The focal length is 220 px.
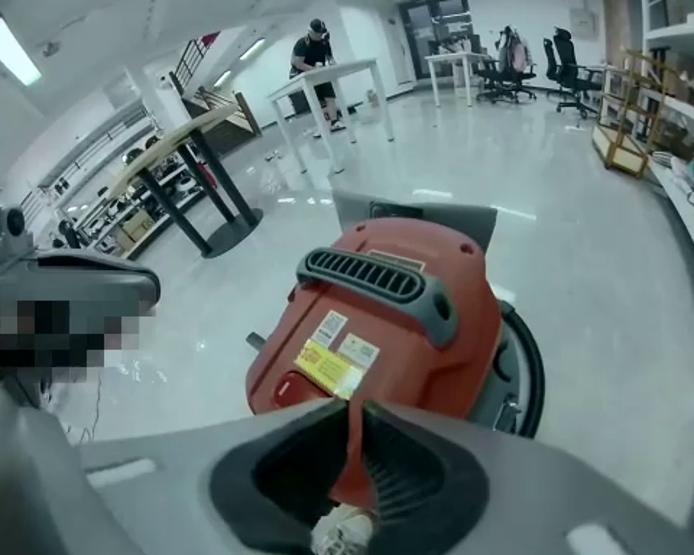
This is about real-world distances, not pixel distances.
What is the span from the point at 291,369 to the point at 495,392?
187 mm

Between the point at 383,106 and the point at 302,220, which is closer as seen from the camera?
the point at 302,220

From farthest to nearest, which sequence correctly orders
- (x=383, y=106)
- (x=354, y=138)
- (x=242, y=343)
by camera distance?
1. (x=354, y=138)
2. (x=383, y=106)
3. (x=242, y=343)

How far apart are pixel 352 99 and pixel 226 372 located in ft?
19.334

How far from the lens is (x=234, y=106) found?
40.42 inches

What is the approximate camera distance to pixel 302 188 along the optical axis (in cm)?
168.1

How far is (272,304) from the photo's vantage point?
0.884 meters

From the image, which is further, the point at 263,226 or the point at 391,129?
the point at 391,129

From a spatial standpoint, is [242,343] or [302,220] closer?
[242,343]

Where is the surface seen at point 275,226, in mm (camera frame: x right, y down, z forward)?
(-465, -337, 1372)

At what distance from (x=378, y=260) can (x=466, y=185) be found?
1185mm

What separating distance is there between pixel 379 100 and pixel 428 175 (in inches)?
41.78

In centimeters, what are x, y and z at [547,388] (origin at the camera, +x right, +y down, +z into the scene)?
(48.9, 26.2, 37.3)

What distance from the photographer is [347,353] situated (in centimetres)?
15.9

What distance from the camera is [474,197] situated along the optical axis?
95.6 cm

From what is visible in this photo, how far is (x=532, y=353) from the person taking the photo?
16.20 inches

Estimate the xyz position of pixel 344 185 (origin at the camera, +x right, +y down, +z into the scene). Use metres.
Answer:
(-0.017, -0.636, 1.453)

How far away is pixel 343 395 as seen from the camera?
0.471ft

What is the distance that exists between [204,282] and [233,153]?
16.947ft

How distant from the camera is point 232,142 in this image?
496.5 centimetres

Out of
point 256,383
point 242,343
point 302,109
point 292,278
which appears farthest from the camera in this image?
point 302,109

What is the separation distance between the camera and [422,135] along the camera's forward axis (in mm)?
1825

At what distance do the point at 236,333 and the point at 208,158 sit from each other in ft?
3.492
